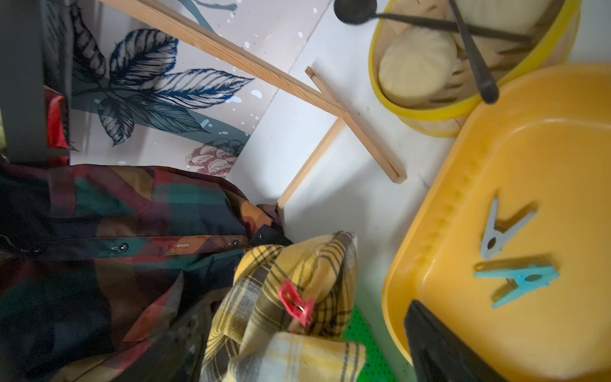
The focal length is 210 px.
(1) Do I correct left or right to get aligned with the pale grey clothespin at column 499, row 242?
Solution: right
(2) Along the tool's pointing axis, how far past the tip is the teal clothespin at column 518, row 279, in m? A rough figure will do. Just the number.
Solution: 0.07
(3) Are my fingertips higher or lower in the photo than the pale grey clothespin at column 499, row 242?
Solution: lower
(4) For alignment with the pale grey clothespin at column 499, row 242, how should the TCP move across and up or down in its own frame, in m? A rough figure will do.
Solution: right: 0.18, down: 0.04
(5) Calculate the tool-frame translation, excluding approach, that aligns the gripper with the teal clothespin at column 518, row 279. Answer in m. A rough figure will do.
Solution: right: 0.18, down: 0.06
